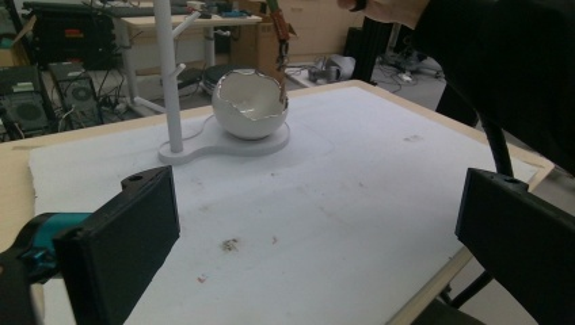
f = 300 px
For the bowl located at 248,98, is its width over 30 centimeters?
no
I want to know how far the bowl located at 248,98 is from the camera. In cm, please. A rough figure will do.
57 centimeters, roughly.
